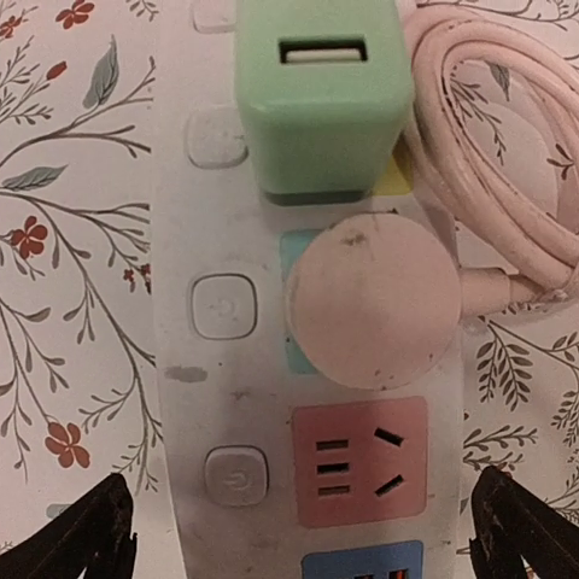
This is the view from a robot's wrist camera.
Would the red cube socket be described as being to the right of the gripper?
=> yes
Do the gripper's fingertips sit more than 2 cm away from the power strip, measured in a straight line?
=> no
